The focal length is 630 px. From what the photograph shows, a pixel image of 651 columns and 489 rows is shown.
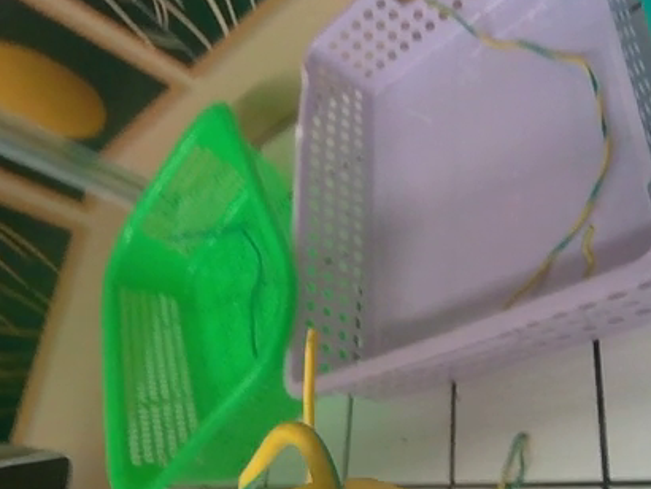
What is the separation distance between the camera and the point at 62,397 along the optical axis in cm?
80.5

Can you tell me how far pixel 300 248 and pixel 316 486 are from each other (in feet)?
1.273

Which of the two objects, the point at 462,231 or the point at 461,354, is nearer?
the point at 461,354

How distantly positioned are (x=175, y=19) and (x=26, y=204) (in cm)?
36.4

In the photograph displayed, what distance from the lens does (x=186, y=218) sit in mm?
748

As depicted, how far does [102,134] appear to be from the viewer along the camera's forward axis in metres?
0.858

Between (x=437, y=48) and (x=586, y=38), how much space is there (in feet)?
0.501

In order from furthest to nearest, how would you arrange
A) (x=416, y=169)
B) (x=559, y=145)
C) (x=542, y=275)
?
1. (x=416, y=169)
2. (x=559, y=145)
3. (x=542, y=275)

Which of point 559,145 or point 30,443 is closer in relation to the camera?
point 559,145

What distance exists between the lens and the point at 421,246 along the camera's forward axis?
0.484 metres

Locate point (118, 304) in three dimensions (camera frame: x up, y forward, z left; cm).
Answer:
(-6.7, 70.1, 23.2)

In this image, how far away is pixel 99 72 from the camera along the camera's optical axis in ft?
2.451

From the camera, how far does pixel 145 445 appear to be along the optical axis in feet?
1.851

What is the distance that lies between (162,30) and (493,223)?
17.01 inches

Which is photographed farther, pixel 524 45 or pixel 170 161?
pixel 170 161

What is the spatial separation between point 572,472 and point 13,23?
27.41 inches

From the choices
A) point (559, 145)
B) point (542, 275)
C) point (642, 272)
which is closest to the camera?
point (642, 272)

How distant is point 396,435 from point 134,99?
55.0 cm

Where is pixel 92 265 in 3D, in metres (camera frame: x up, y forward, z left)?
(-0.031, 0.888, 0.329)

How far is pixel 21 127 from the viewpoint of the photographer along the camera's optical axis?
33.48 inches

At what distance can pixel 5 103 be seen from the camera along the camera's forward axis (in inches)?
32.27

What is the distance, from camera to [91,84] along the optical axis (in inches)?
30.29

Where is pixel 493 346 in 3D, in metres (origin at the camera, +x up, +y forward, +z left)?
(-0.057, 0.348, -0.094)
